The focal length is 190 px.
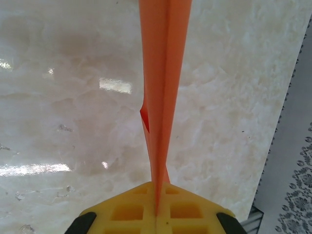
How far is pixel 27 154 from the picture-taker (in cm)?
18.2

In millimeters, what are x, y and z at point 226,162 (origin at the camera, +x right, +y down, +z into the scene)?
(136, 83, 371)

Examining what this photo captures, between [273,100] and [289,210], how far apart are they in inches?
11.18

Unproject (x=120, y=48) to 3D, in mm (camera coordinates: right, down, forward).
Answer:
(-38, -75, 203)

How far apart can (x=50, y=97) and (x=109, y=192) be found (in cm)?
13.7

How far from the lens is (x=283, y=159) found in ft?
1.549

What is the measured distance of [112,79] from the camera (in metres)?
0.207

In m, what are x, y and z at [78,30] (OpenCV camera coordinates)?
(-0.073, -0.083, 0.177)

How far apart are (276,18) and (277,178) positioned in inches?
14.63

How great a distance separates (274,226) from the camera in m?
0.497

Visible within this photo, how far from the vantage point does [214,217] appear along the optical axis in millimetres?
60

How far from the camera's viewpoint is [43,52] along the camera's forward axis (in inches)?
6.58

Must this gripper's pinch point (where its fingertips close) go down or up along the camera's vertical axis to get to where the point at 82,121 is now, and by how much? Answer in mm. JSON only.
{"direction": "up", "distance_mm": 33}

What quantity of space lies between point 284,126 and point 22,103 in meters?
0.528

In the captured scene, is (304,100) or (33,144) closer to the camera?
(33,144)

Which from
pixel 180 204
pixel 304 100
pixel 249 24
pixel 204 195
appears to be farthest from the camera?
pixel 304 100

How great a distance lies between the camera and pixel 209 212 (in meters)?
0.063

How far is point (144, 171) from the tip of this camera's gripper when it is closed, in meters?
0.176

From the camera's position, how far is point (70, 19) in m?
0.171

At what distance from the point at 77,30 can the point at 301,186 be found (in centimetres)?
55.8

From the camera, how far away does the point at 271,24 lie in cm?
33.4

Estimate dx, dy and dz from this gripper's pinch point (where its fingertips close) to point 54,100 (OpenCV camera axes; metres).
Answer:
(-0.098, -0.053, 0.089)

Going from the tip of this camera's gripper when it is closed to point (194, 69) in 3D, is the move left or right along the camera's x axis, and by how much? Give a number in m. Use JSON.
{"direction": "right", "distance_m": 0.052}

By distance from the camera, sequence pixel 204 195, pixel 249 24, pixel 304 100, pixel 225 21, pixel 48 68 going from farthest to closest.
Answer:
pixel 304 100 → pixel 204 195 → pixel 249 24 → pixel 225 21 → pixel 48 68

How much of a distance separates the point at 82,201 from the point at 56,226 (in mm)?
38

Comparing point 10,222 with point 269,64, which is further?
point 269,64

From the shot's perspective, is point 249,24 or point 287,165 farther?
point 287,165
